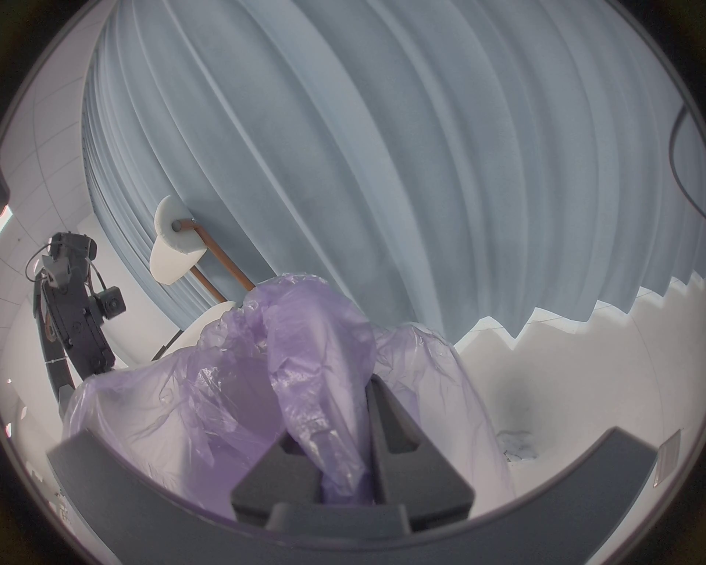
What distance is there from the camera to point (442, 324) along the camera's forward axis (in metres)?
0.454

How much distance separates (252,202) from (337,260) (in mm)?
273

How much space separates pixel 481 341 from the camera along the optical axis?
48.4cm

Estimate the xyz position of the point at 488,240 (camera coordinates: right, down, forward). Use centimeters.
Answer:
(29.8, -9.3, 36.1)

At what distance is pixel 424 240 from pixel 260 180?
42.4 centimetres

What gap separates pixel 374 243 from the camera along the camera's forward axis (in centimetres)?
45.4

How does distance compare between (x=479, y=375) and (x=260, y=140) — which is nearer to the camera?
(x=260, y=140)

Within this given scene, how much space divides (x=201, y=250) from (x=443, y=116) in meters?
0.648

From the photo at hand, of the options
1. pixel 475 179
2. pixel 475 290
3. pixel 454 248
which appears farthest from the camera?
pixel 475 290

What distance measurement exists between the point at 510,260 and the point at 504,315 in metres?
0.200

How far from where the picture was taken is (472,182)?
304 millimetres

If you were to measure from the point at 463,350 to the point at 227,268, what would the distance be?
2.391 ft

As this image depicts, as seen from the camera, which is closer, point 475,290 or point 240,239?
point 475,290

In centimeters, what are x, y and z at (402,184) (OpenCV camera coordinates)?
(7.9, -15.6, 27.6)

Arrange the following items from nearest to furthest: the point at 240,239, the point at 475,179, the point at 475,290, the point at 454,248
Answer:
the point at 475,179 → the point at 454,248 → the point at 475,290 → the point at 240,239

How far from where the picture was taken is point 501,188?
0.830 ft

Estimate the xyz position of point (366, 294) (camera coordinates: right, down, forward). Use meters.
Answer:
(0.036, 0.029, 0.500)

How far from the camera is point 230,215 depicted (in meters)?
0.533

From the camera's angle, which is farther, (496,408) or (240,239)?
(240,239)

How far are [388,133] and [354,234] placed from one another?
9.00 inches

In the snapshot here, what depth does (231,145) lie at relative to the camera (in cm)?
36.9

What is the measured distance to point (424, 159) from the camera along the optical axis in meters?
0.280

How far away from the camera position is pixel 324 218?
398 millimetres
